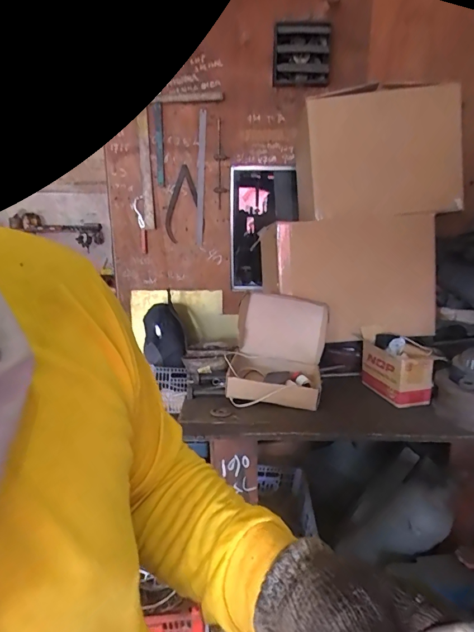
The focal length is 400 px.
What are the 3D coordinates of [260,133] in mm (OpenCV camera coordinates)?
(105, -807, 1758)

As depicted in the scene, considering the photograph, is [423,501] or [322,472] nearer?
[423,501]

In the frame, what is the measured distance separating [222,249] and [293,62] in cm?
84.1

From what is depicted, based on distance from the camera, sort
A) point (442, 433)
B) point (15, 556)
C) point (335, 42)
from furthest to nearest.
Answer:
1. point (335, 42)
2. point (442, 433)
3. point (15, 556)

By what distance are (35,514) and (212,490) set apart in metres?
0.189

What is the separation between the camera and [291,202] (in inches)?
80.20

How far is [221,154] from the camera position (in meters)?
1.776

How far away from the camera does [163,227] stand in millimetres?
1887

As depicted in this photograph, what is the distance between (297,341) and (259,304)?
0.178 m

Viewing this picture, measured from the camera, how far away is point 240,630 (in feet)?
0.927

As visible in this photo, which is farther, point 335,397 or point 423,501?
point 335,397

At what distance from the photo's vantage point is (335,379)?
1372mm

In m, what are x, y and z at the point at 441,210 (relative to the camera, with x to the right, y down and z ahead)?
(0.681, -0.353, 1.325)

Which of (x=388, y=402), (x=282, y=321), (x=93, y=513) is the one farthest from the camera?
(x=282, y=321)

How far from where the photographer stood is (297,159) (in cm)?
175.1

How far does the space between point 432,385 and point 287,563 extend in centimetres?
104.1

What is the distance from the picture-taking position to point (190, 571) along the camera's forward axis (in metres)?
0.303

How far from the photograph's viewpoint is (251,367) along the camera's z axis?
132.5 centimetres

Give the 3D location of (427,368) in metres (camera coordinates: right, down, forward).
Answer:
(0.552, 0.153, 1.150)

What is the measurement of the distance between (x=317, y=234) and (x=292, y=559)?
1.686 meters

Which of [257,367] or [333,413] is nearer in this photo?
[333,413]

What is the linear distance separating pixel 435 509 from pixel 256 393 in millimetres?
535

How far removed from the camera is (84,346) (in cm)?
23.2
